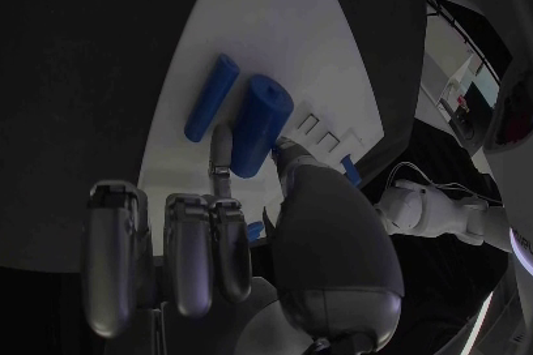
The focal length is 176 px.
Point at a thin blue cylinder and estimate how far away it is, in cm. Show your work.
Location: (213, 97)
Endpoints: (191, 140), (231, 60)
Span in the image = √((231 − 191)² + (140 − 60)²) = 89 px
True span ≈ 4.7 cm
Distance from the camera = focal length × true span / span in the image = 176 × 4.7 / 89 = 9.3 cm
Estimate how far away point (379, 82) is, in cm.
16.9
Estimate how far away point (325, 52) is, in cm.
11.2
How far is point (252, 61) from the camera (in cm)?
10.1
